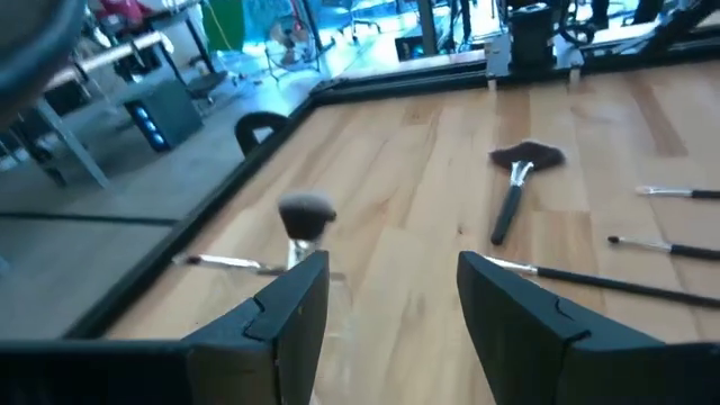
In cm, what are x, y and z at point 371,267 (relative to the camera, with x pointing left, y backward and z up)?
(-0.8, -32.3, -5.4)

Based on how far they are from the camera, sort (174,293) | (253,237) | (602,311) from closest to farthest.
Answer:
(602,311) → (174,293) → (253,237)

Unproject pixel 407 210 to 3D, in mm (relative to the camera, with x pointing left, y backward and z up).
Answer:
(-46, -372, -5)

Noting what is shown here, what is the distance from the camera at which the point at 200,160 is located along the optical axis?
2896mm

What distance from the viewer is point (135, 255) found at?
6.584 feet

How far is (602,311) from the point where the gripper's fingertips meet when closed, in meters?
0.201

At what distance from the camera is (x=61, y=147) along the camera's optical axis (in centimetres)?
319.5

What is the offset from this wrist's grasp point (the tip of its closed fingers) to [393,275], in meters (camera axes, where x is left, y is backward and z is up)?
(-0.016, -0.199, -0.039)

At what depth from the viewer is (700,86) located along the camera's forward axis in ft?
1.351

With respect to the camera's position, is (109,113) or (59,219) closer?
(59,219)

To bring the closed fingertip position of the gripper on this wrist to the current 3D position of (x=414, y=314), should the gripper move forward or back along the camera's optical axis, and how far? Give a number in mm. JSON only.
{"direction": "forward", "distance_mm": 164}

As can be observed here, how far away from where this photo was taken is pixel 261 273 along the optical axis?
35.4cm

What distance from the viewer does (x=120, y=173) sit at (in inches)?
123.22

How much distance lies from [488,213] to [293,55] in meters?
4.380

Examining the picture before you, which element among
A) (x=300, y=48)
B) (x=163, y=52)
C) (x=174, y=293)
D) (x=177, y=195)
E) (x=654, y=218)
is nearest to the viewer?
(x=654, y=218)

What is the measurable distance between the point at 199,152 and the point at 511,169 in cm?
309.0

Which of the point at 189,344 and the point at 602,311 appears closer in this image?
the point at 189,344

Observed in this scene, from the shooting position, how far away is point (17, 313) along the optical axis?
186.5 centimetres

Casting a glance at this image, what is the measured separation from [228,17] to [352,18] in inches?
57.49

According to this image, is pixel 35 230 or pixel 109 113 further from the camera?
pixel 109 113

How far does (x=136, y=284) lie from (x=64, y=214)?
3104 millimetres

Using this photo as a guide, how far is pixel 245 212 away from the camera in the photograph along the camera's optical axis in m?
0.452

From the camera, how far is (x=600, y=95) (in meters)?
0.453

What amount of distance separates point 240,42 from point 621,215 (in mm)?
4873

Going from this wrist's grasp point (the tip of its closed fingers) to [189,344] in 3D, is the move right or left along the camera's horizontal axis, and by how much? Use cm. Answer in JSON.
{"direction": "left", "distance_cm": 2.7}

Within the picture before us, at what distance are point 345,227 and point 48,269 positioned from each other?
2.582 meters

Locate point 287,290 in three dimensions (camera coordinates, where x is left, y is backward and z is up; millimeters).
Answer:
(16, -78, -18)
